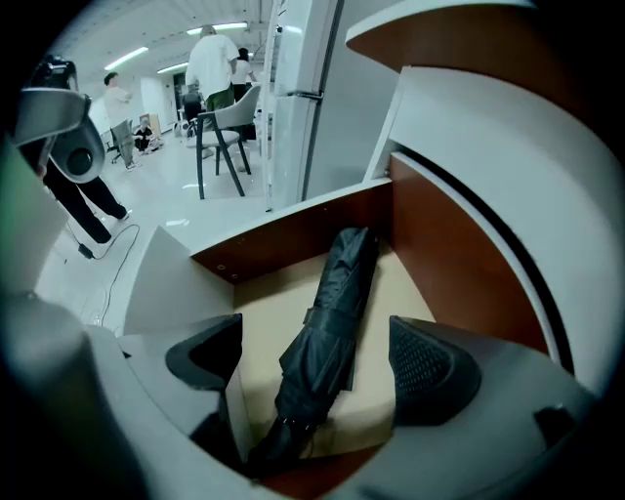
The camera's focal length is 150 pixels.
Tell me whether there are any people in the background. Yes, there are.
I want to know how far the open drawer at column 293, row 229 is from the camera. (in mm) Format: JSON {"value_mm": 169}
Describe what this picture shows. A wrist-camera view looks down past two dark gripper fingers at a folded black umbrella lying in an open drawer, with people and a chair in a bright room behind.
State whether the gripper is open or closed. It is open.
Say which is more distant from the camera: the point at column 247, row 292 or the point at column 186, row 259. Format: JSON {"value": "point at column 247, row 292"}
What depth does the camera see the folded black umbrella at column 328, row 312 at, in mm? Format: JSON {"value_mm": 129}
Where along the depth axis is the point at column 348, row 288, counting from the camera, in mm? Format: JSON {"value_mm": 138}
